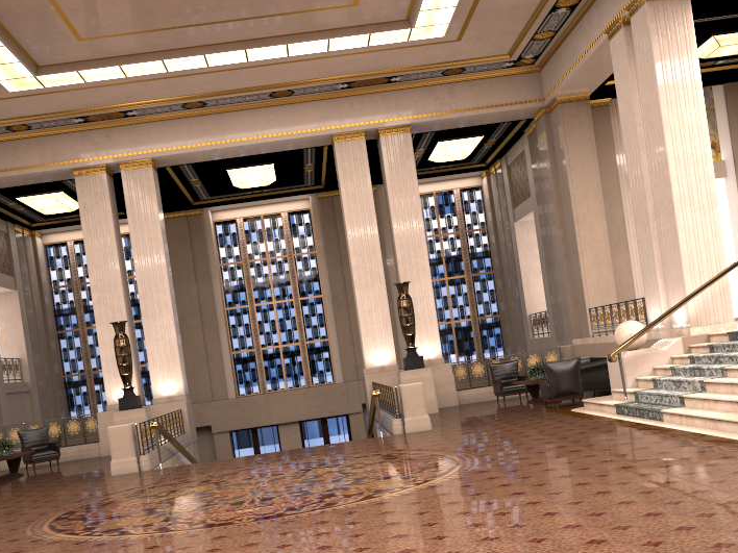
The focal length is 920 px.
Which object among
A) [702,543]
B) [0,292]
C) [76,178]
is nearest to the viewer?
[702,543]

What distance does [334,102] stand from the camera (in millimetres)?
20747

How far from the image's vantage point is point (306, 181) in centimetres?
2635

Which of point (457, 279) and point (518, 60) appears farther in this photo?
point (457, 279)

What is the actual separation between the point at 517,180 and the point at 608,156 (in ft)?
13.7

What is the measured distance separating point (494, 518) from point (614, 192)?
15465 millimetres

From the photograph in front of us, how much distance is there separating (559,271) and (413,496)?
13.7m

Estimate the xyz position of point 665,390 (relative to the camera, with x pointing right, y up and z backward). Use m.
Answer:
(4.16, -1.60, -12.90)

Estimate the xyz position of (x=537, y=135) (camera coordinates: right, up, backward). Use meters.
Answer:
(3.90, 3.24, -21.86)

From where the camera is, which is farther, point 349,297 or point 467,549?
point 349,297

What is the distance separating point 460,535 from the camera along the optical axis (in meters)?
6.35

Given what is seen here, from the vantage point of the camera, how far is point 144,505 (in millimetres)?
10415

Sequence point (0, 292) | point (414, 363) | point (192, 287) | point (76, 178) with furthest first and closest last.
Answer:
point (192, 287), point (0, 292), point (76, 178), point (414, 363)

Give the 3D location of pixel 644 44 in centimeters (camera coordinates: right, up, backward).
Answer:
(433, 363, -1500)

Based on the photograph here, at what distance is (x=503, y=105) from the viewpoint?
20986 mm

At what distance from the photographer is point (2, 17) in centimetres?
1476

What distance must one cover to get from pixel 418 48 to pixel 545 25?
2494 millimetres

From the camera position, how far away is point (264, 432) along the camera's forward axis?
26.9m

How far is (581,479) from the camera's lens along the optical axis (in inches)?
318

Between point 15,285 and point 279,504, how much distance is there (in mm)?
18061

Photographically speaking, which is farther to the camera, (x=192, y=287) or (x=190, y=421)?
(x=192, y=287)

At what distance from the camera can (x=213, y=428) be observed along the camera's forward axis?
1034 inches

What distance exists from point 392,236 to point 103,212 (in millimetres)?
6443
